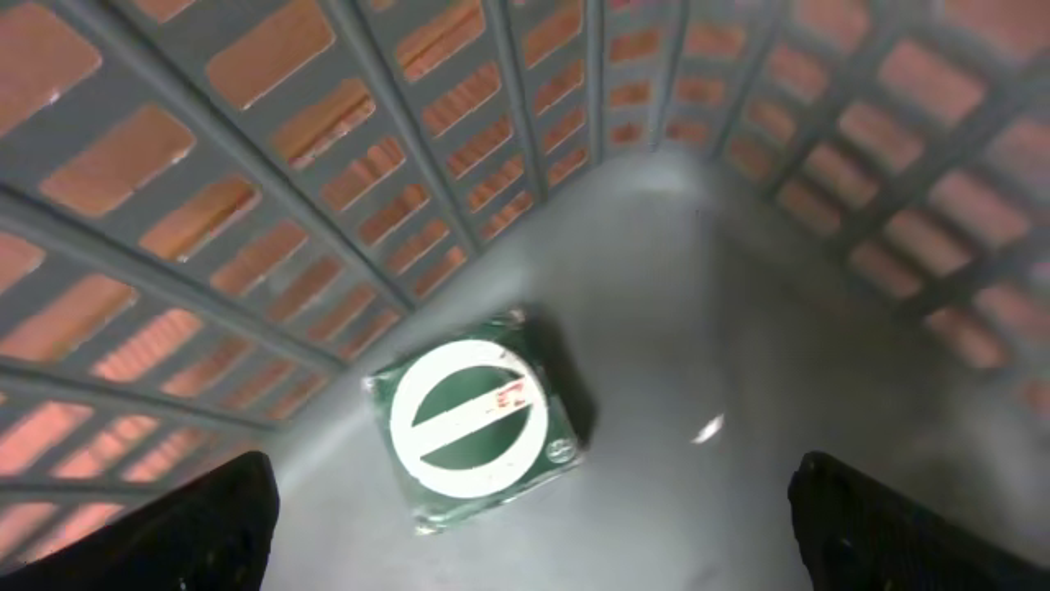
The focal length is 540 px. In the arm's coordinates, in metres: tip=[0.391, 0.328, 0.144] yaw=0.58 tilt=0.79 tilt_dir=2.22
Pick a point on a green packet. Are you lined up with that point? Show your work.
Green packet: at (479, 437)
Where the gripper would land if lowered straight down: (545, 482)
Gap right in the picture: about -0.023 m
Gap up in the picture: about 0.015 m
Picture right, in the arm's axes = (cos(yaw), sin(yaw)) = (cos(0.58), sin(0.58)) = (0.836, 0.548)
Picture up, in the arm's axes = (-sin(yaw), cos(yaw)) = (-0.548, 0.836)
Move = gap right * picture right + gap up * picture up = -0.023 * (0.836, 0.548) + 0.015 * (-0.548, 0.836) = (-0.027, 0.000) m
Target = tip + move = (0.391, 0.328) + (-0.027, 0.000) = (0.364, 0.328) m
Length of the move = sqrt((-0.027)^2 + 0.000^2) = 0.027 m
Lined up (within 0.02 m)? 0.027 >= 0.02, so no
